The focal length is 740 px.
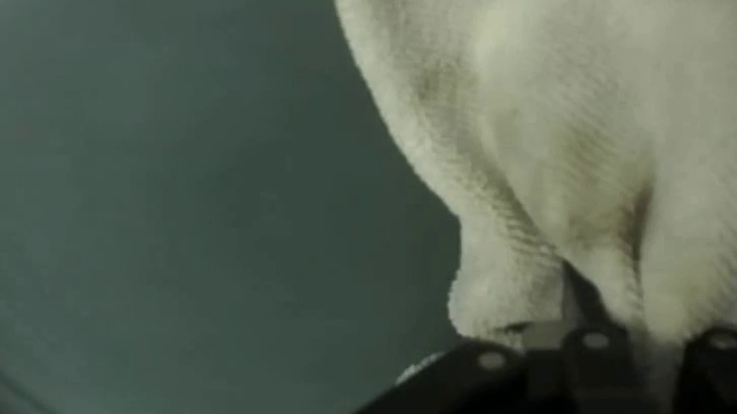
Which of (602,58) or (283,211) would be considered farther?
(283,211)

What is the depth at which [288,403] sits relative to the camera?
249 mm

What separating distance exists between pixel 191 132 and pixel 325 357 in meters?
0.081

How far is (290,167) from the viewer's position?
210 mm

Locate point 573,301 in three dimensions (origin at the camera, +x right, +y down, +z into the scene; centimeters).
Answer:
(4.1, 1.9, 14.7)

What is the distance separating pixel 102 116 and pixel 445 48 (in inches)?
3.94

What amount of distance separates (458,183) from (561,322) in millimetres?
37

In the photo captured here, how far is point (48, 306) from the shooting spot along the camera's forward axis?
24.4 centimetres

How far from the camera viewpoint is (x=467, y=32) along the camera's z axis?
6.30 inches

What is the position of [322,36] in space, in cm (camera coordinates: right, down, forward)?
(-1.1, -4.3, 19.1)

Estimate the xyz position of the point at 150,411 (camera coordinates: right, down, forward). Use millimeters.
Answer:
(-70, 67, 256)

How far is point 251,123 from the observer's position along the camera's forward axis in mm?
205

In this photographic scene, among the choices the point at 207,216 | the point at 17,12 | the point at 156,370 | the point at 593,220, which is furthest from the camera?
the point at 156,370

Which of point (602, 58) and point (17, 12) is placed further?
point (17, 12)

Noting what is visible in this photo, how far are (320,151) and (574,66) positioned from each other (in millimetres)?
80

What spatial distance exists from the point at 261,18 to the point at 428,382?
113 mm

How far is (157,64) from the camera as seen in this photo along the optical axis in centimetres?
20.1

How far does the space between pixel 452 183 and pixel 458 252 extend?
6.0 centimetres

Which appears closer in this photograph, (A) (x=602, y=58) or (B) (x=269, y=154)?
(A) (x=602, y=58)

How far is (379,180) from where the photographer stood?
207 mm

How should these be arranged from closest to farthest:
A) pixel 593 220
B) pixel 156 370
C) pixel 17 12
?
pixel 593 220
pixel 17 12
pixel 156 370

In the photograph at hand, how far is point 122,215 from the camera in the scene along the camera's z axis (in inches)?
8.84

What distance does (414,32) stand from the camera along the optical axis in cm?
16.1
